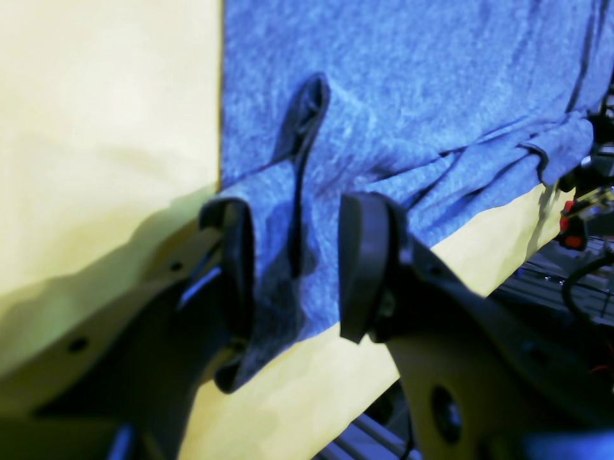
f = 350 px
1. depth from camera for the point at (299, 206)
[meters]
About 0.119 m
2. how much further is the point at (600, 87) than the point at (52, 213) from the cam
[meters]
About 0.375 m
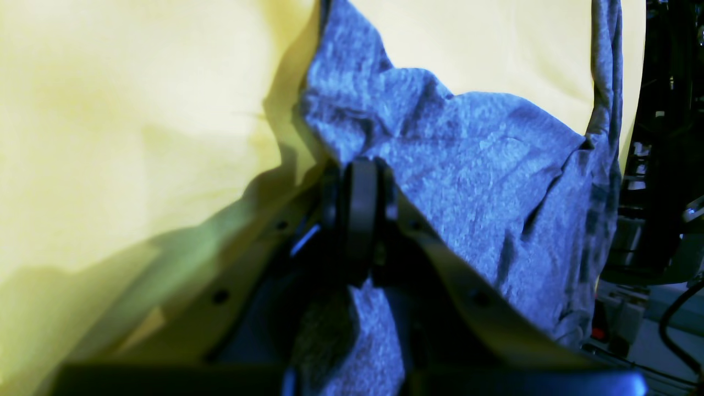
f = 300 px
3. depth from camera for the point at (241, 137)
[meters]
About 0.115 m
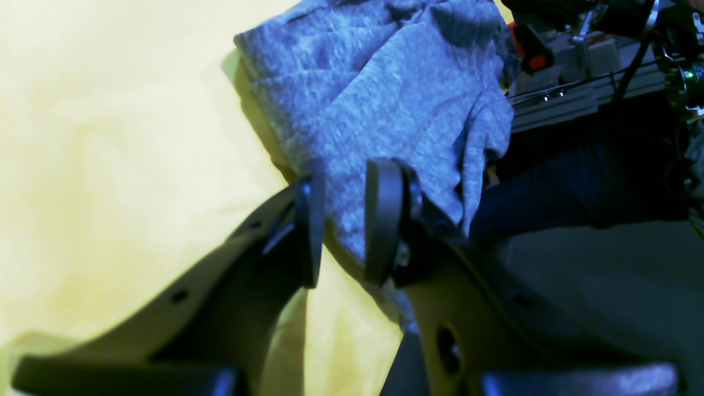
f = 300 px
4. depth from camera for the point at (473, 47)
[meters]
About 0.287 m
